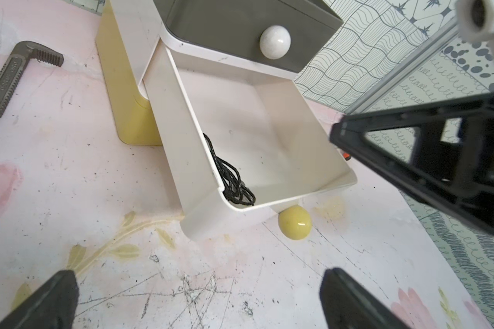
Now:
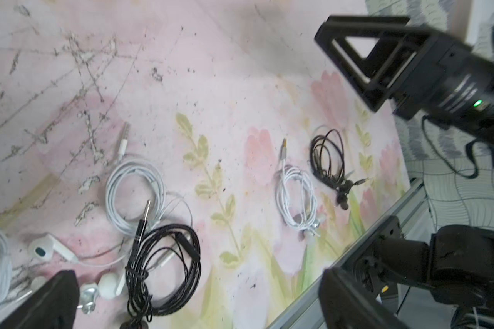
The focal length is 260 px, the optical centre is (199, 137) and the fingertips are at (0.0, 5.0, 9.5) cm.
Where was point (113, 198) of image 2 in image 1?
out of view
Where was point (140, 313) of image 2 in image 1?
out of view
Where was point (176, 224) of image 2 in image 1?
out of view
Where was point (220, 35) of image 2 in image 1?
[294, 261]
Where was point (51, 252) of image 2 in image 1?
out of view
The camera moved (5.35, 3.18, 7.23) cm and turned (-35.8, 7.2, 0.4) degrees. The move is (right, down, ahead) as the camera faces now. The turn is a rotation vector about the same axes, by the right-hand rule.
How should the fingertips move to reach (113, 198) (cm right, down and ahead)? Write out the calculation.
In image 1: out of view, so can't triangulate
Depth ≈ 20.2 cm
Right of the camera ≈ -6.7 cm
Down from the camera ≈ 4.4 cm
Offset = (right, down, depth) - fingertips = (-6.7, 4.4, 20.2) - (0.0, 5.0, 9.5) = (-6.7, -0.6, 10.7) cm
Is that point where the fingertips would close? no
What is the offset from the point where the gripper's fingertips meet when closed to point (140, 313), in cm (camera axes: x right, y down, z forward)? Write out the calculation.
In image 1: out of view, so can't triangulate
Depth ≈ 19.2 cm
Right of the camera ≈ -4.3 cm
Down from the camera ≈ 12.2 cm
Offset = (right, down, depth) - fingertips = (-4.3, 12.2, 19.2) - (0.0, 5.0, 9.5) = (-4.3, 7.2, 9.7) cm
Is that point where the fingertips would close? no
